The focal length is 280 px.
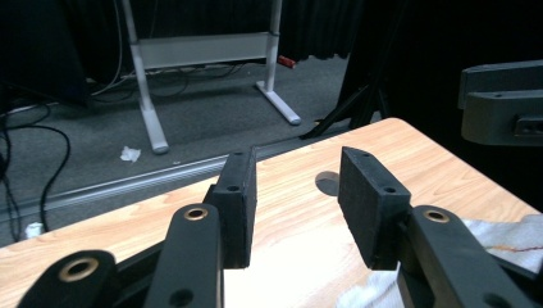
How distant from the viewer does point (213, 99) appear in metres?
1.705

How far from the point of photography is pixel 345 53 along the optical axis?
2.539m

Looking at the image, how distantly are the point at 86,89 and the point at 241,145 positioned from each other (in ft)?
2.421

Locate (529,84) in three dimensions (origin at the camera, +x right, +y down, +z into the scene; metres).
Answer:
(0.138, -0.038, 0.148)

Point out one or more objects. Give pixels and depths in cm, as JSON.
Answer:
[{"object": "cloth", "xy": [511, 234], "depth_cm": 37.3}]

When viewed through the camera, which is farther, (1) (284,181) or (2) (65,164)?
(2) (65,164)

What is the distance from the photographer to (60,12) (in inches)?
40.83

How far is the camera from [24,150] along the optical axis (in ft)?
4.015

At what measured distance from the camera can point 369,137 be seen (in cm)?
51.4

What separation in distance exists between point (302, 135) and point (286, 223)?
117.5 centimetres

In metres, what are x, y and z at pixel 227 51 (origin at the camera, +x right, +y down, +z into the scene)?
(-0.250, -0.575, 1.561)

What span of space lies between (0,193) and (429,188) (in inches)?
55.82

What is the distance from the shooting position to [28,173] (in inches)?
44.47

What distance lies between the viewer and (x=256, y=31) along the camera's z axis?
187.4 centimetres

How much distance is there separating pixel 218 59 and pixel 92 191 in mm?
922

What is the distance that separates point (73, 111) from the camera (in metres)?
1.469

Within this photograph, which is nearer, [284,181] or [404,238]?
[404,238]
